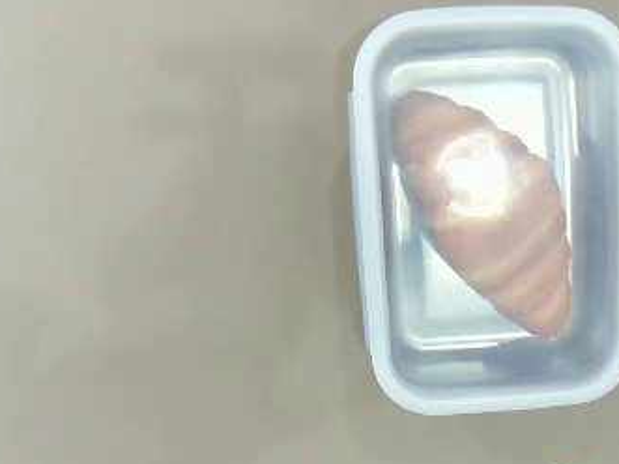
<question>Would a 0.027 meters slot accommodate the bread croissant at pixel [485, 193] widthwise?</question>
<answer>no</answer>
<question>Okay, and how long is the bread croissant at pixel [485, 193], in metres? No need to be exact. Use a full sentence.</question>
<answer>At full length, the bread croissant at pixel [485, 193] measures close to 0.13 meters.</answer>
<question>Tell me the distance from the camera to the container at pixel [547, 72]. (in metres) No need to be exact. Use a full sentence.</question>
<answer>The estimated depth of the container at pixel [547, 72] from the camera is 0.33 meters.</answer>
